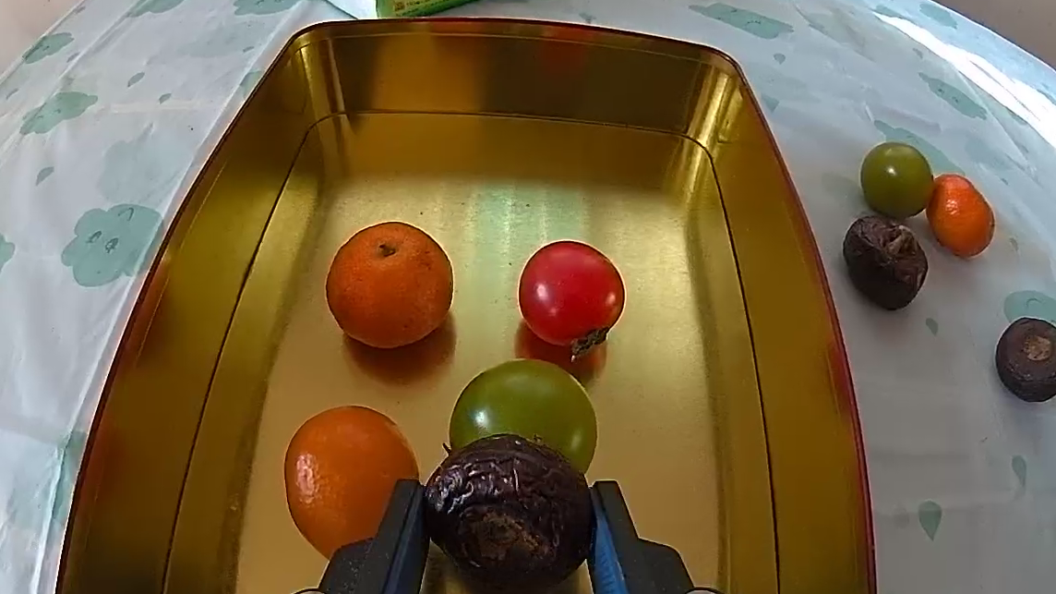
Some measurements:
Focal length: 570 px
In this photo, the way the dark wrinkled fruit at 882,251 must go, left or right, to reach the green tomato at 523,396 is left.
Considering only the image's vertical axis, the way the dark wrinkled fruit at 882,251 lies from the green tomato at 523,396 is up.
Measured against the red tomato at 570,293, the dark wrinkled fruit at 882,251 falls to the right in the image.
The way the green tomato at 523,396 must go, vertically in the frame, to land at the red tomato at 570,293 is up.
